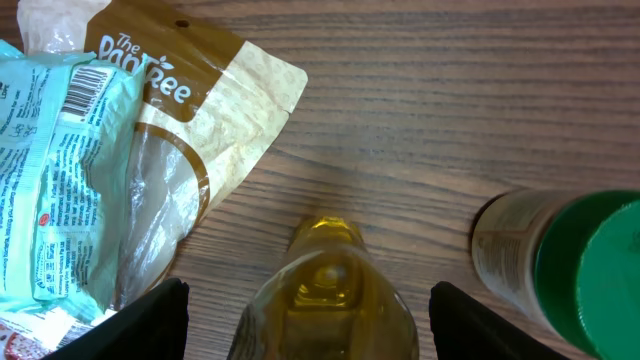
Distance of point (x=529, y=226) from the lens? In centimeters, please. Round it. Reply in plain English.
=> Seen from the camera, point (x=529, y=226) lies at a depth of 14 cm.
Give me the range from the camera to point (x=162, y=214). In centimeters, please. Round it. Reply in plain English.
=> From the lens, point (x=162, y=214) is about 18 cm away.
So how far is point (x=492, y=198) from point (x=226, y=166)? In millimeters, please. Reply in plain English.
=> The direct distance between point (x=492, y=198) and point (x=226, y=166) works out to 157 mm.
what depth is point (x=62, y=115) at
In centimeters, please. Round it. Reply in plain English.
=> Looking through the camera, point (x=62, y=115) is about 14 cm away.
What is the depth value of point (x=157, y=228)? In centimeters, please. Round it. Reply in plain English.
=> The estimated depth of point (x=157, y=228) from the camera is 17 cm.
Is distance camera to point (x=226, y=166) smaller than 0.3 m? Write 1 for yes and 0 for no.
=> 1
